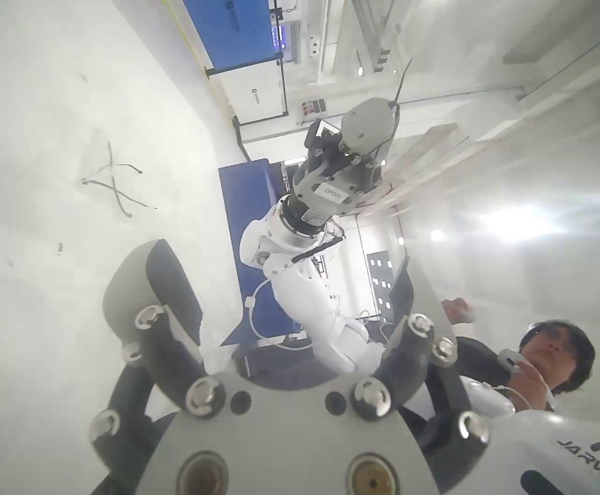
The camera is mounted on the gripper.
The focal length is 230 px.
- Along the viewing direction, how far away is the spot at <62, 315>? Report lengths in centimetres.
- The depth is 18.0 cm.
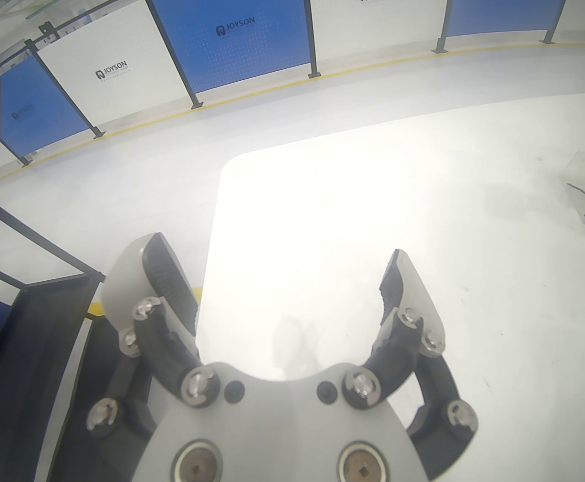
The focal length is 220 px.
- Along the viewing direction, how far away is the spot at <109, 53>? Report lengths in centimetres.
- The depth is 215.2 cm.
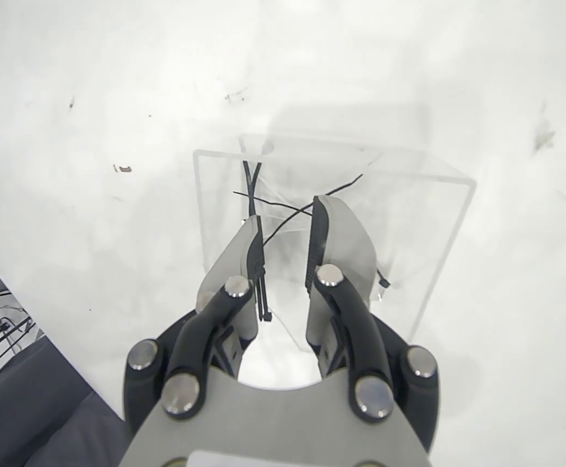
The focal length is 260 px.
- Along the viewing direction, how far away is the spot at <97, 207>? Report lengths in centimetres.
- The depth is 16.4 cm.
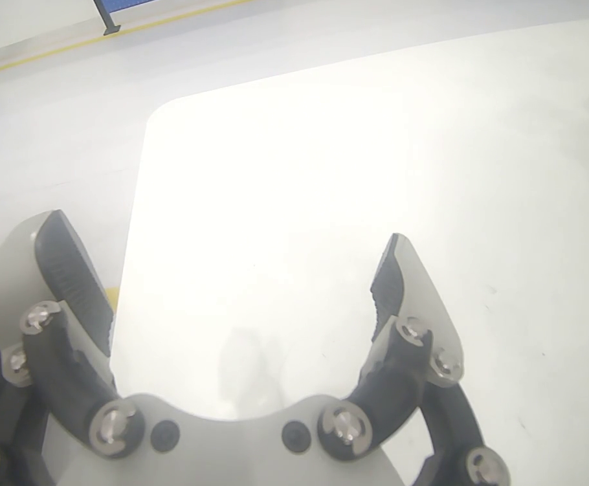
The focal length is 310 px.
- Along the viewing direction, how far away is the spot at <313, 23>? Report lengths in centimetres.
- The depth is 195.8 cm.
